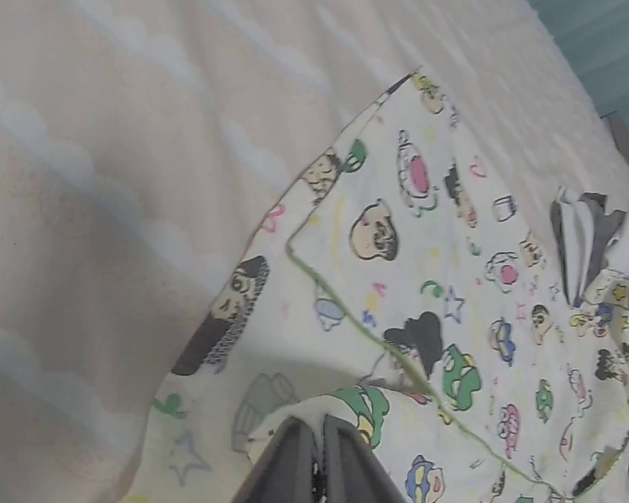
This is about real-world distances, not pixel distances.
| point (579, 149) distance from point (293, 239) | 76cm. |
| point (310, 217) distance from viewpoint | 19cm. |
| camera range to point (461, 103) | 35cm. |
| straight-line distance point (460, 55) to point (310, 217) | 34cm. |
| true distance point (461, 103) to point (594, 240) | 28cm. |
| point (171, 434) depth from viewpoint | 13cm. |
